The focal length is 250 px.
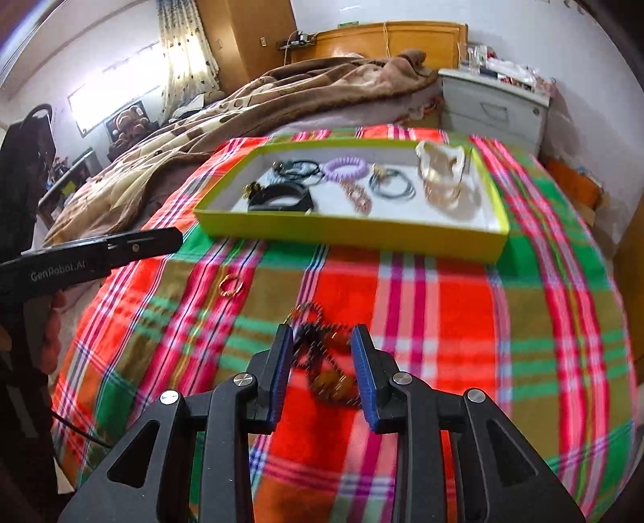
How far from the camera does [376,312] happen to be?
0.154 meters

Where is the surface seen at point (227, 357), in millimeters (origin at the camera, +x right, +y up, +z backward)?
(-62, -58, -150)

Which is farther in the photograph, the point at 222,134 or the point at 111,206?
the point at 111,206

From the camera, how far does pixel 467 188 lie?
21.9cm

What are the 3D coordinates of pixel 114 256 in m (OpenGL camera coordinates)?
(-0.113, 0.007, -0.101)

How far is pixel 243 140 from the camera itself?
15.70 inches

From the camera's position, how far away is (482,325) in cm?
13.2

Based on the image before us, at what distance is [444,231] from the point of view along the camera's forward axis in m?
0.151

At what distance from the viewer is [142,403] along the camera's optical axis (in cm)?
12.9

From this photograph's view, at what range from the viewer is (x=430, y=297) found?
153mm

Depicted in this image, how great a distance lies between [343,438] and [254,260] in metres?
0.150

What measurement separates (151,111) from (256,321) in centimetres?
256.3

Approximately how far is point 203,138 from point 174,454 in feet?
2.132

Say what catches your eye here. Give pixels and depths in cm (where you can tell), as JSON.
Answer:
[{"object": "plaid cloth", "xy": [442, 305], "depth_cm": 14.7}, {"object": "patterned curtain", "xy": [185, 52]}, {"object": "rumpled brown blanket", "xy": [250, 108]}]

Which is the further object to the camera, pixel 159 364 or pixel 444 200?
pixel 444 200

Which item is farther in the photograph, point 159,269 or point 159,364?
point 159,269

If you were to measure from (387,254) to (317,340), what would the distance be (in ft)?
0.279

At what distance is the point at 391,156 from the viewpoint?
0.260 m
